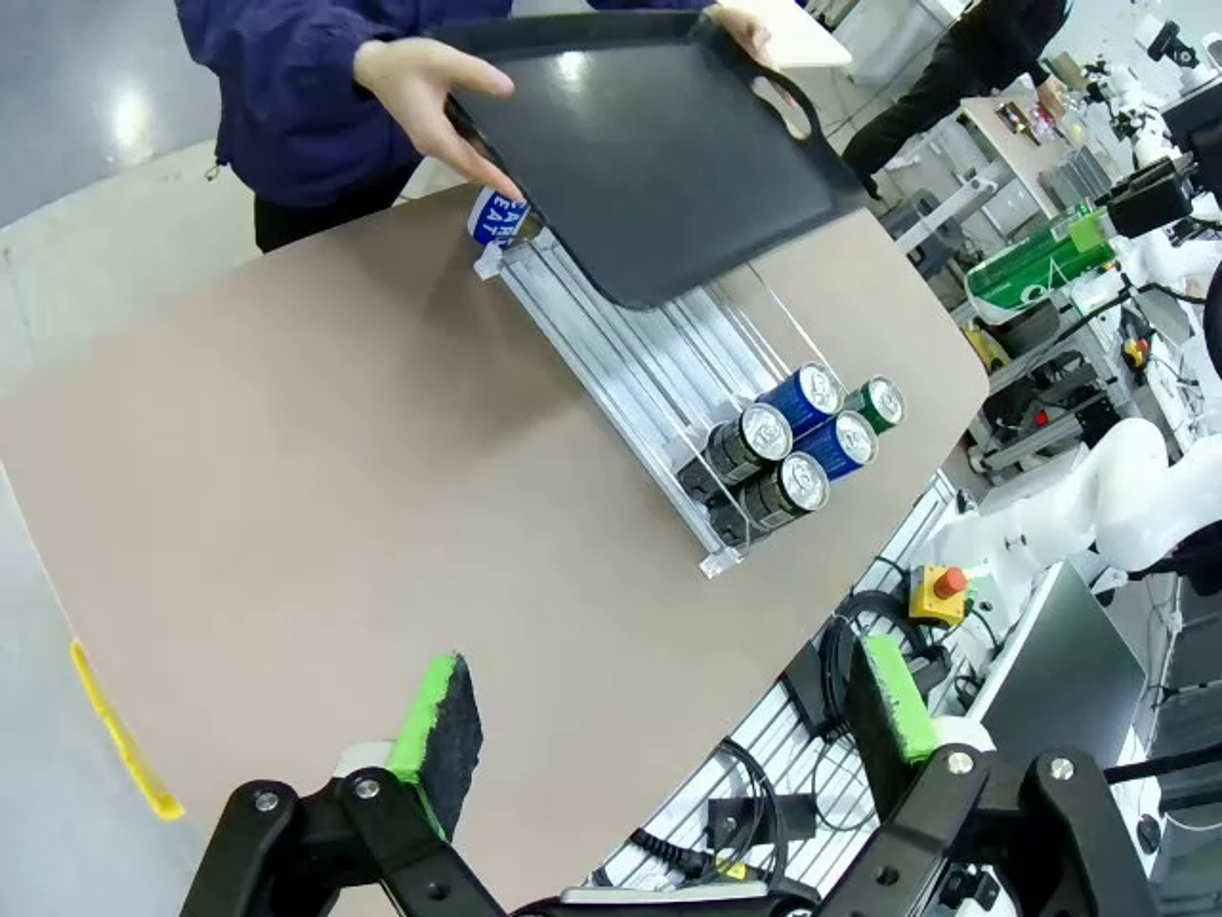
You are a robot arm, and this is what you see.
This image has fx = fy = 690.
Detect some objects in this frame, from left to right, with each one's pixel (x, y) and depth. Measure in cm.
blue can: [495, 218], 63.9 cm
metal can rack: [667, 375], 70.2 cm
black can: [737, 449], 57.0 cm
black can: [781, 495], 56.1 cm
blue can: [810, 396], 58.6 cm
blue can: [846, 444], 58.5 cm
green can: [879, 400], 62.7 cm

